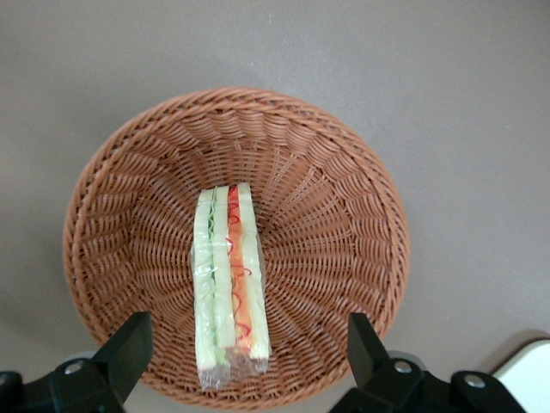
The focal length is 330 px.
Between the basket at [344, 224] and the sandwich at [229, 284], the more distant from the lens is the basket.
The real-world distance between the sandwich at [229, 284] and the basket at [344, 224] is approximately 13.4 centimetres.
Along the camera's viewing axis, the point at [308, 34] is 28.9 centimetres out.
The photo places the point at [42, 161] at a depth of 30.9 centimetres.
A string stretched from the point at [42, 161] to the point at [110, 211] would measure 8.7 centimetres.
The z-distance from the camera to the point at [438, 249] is 34.0 centimetres.
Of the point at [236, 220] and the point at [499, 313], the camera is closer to the point at [236, 220].
